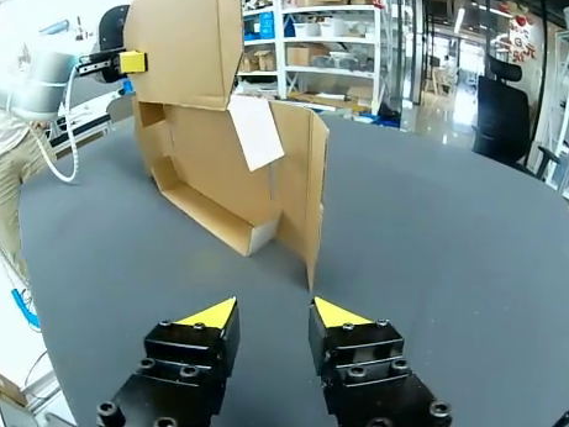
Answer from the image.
<question>Distance of point <219, 75> relative to point <472, 356> (cm)?</question>
<answer>27.4 centimetres</answer>
<question>Estimate depth: point <384, 4>. (in cm)</question>
<answer>176.8 centimetres</answer>
<question>which one is more distant point <194, 165> or point <219, 75></question>
<answer>Point <194, 165></answer>
<question>Less than 100 centimetres from the camera: is that where point <378, 0> is? True or false?</question>
<answer>False</answer>
<question>Please compute the straight-line distance between point <384, 4> and point <198, 121>. (in cm)</question>
<answer>266.5 centimetres</answer>
<question>How far into the scene is point <198, 121>, counting from the camera (cm)?</question>
<answer>26.2 centimetres</answer>
